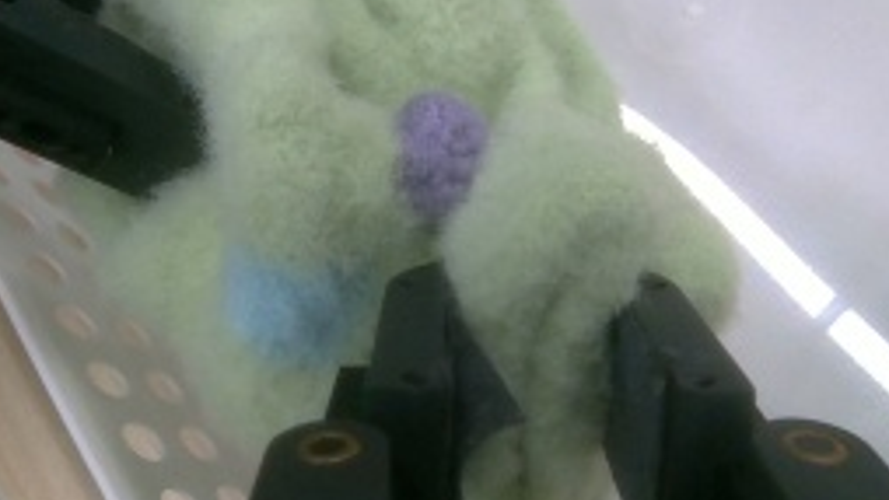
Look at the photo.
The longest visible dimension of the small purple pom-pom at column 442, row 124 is 0.016 metres.
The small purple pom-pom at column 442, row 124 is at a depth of 0.096 metres.
